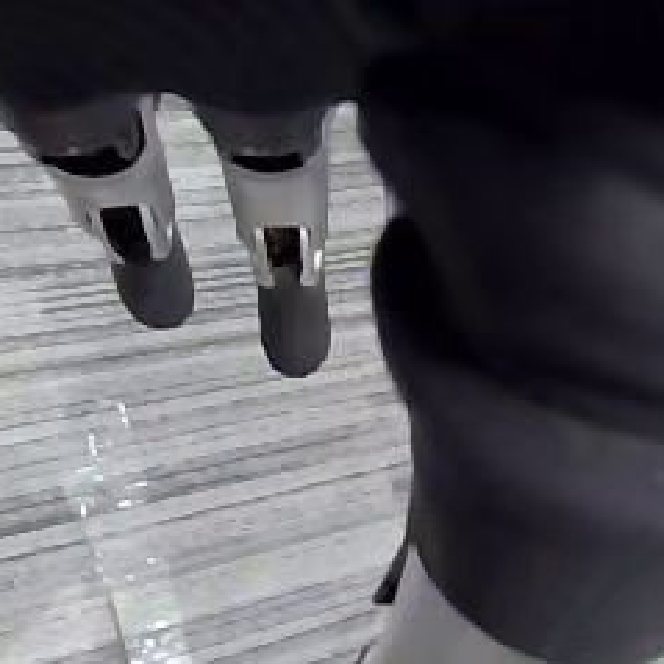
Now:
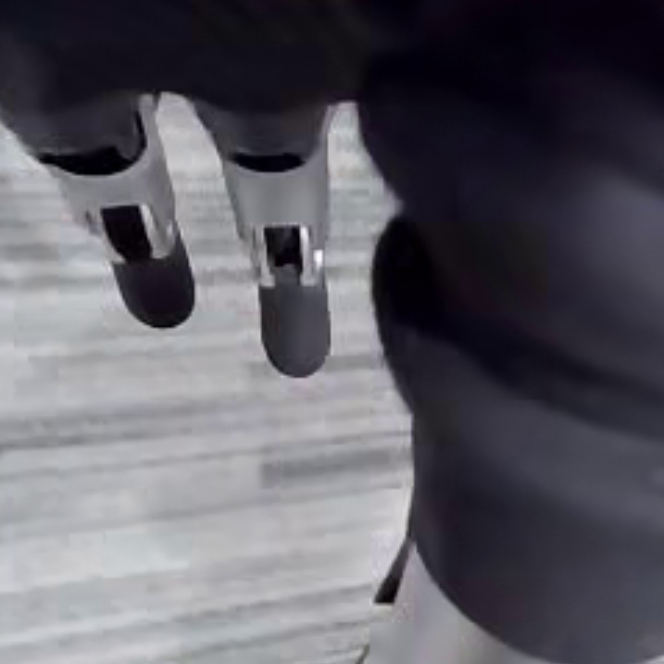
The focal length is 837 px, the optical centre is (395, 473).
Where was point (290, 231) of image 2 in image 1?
on the gripper
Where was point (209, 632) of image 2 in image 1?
[374, 627]
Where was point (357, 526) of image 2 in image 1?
hidden
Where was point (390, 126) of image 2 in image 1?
on the gripper
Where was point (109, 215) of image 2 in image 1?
on the gripper
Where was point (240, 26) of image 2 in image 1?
on the gripper
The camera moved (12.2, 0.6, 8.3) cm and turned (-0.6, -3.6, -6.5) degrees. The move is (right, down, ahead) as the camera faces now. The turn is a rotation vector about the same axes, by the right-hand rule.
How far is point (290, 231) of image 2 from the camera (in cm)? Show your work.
Match in image 1: it moves with the camera, so can't triangulate
Estimated depth ≈ 17.0 cm
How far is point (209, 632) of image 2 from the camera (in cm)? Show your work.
Match in image 1: (374, 627)
Lens distortion: small
Corrected for the turn = (374, 627) rotated by (0.6, 3.6, 6.5) degrees = (410, 618)
Parallax in x = 410 - 209 = 201 px
Pixels from centre = 410 - 395 = 15 px
Depth = (focal length * move right - pixels from centre * move ahead) / parallax = (837 * 12.2 - 15 * 8.3) / 201 = (10211.4 - 124.5) / 201 = 10086.9 / 201 = 50.2 cm
